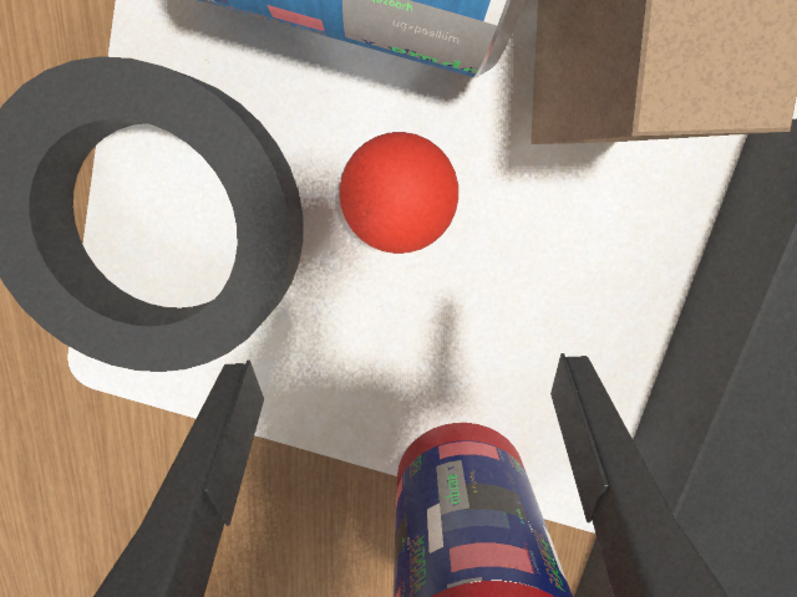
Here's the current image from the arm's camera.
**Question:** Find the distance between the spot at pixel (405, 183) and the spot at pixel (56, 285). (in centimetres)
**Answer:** 14

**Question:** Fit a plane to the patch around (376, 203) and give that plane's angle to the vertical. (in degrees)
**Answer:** 70

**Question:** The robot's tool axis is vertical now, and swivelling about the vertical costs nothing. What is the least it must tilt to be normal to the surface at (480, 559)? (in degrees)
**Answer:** 90

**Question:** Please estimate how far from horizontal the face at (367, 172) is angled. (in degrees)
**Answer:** 38

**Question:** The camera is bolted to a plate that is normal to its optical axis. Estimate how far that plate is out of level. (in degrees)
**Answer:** 17

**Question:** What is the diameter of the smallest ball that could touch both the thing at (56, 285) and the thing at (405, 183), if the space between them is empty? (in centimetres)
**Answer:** 2

